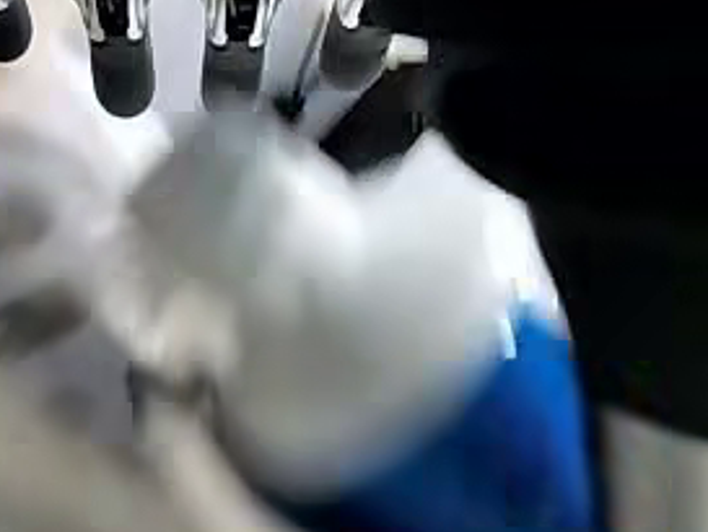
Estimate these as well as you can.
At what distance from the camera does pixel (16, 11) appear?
6.0 in
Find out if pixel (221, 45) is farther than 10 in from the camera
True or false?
false
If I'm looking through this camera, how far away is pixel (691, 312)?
2.6 in
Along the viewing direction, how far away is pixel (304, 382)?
5.7 in
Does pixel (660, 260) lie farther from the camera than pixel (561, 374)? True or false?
false
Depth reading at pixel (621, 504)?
3.4 in
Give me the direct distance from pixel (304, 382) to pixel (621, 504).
2.7 in
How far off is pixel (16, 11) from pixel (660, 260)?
5.3 in
